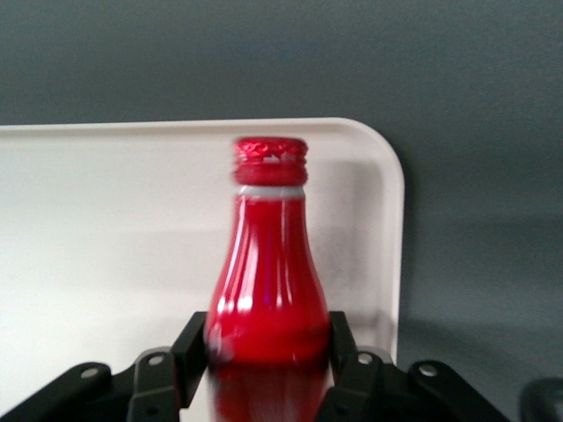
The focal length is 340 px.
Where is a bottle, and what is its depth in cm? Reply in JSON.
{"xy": [268, 314], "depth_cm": 11.7}
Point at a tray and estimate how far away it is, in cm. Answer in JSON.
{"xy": [116, 215], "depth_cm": 21.4}
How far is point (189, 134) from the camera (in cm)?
20.4
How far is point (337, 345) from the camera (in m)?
0.117
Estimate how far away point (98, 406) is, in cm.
9.5
